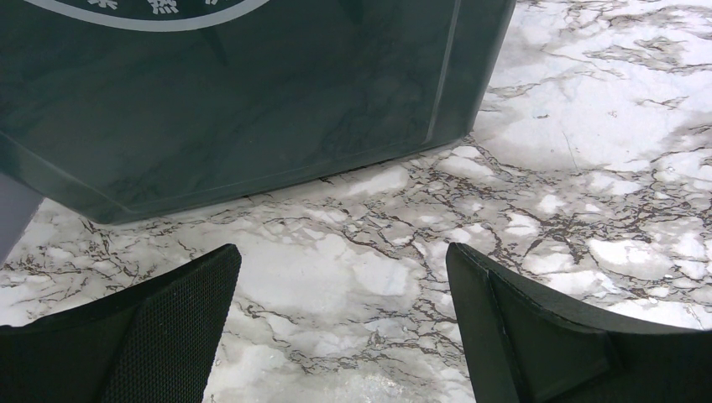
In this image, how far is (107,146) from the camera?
0.170 meters

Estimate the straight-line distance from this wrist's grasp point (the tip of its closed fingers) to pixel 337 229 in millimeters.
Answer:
75

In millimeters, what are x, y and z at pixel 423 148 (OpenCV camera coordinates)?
(41, -37, 235)

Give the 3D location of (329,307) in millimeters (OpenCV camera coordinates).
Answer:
(-16, 56, 199)

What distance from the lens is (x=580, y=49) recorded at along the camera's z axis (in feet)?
0.938

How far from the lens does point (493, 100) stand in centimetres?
26.7

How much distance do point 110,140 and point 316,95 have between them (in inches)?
3.85

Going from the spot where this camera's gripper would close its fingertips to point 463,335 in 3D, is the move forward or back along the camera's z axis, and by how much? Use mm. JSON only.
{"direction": "back", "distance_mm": 19}

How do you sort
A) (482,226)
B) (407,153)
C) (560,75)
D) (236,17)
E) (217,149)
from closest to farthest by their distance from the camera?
(236,17)
(217,149)
(482,226)
(407,153)
(560,75)

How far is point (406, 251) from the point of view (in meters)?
0.212

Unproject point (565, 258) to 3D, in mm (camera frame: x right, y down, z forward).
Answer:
(114, 29, 200)

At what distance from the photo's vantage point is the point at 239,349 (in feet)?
0.632

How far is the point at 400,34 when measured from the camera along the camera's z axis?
151 mm

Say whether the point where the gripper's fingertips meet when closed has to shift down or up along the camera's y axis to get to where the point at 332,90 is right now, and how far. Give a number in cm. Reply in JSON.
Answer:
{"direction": "up", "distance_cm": 7.3}

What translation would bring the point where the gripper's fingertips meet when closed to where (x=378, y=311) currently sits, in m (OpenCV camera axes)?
(0.017, 0.038, 0.047)

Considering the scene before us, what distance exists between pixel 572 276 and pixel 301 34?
0.181 meters

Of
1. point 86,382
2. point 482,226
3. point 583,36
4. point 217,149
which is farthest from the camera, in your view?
point 583,36

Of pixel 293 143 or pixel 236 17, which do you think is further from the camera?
pixel 293 143

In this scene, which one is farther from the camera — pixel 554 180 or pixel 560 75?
pixel 560 75

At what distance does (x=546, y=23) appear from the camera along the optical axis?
1.006ft

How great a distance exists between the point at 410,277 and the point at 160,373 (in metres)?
0.137

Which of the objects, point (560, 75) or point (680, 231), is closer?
point (680, 231)

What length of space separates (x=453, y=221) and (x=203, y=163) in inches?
5.77

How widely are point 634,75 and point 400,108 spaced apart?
0.200 m

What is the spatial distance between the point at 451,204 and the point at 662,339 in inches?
7.19

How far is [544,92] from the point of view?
266mm

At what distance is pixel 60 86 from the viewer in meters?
0.138
